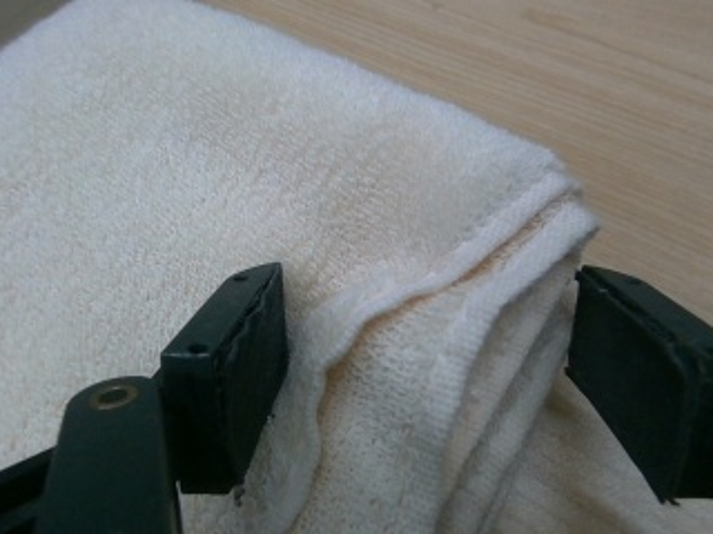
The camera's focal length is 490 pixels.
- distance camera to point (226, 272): 9 cm
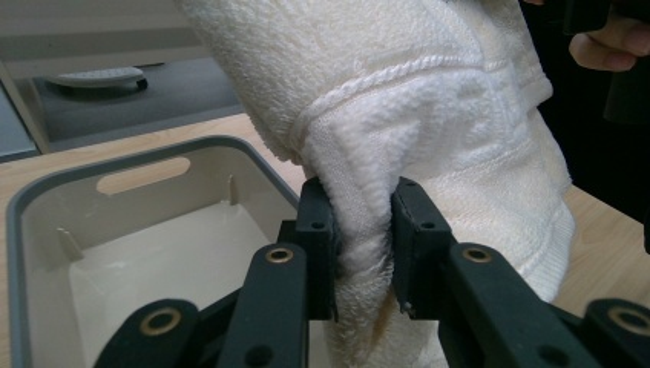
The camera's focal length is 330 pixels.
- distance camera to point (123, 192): 32 cm
